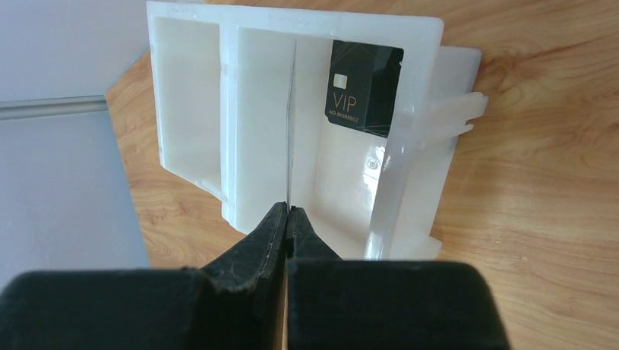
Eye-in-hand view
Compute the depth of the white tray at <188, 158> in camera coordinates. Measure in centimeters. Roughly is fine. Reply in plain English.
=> Approximately 31cm.
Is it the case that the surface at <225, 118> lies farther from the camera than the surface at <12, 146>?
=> No
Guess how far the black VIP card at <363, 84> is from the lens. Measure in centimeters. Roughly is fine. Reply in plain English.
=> 20cm or so.
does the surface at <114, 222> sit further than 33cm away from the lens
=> Yes
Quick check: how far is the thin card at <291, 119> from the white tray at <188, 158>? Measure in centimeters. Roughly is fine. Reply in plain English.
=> I'd say 14cm.
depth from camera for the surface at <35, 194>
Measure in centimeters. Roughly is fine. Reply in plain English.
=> 65cm or so.
